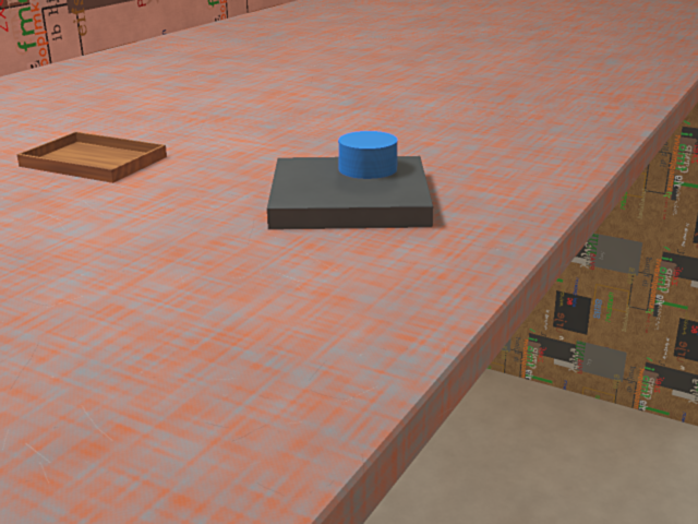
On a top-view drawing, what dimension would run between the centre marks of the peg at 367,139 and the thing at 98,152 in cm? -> 23.5
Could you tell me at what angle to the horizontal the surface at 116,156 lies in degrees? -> 0
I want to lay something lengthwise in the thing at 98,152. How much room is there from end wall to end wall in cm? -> 9.3
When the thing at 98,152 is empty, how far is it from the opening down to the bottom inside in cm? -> 0.9
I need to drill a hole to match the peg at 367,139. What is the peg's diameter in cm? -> 4.3
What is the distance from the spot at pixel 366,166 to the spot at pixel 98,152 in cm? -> 25.1
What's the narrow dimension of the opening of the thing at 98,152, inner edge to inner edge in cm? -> 6.6
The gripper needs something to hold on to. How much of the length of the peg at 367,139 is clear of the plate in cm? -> 2.3
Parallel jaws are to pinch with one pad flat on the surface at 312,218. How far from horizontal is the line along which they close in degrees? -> 0
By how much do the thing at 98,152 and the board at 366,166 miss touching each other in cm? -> 10.9
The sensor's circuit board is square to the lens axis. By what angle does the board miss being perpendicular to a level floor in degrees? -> 25
